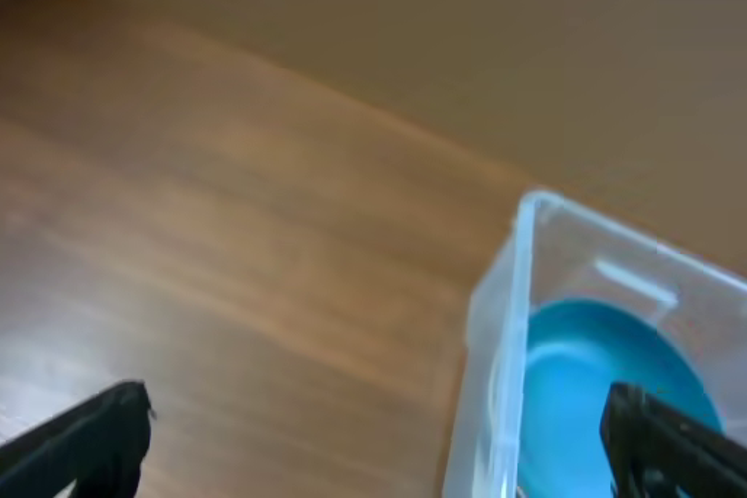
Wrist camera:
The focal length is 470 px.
the blue bowl at x=596, y=375 horizontal side vs hand: right
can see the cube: no
container position in the image: x=502, y=356
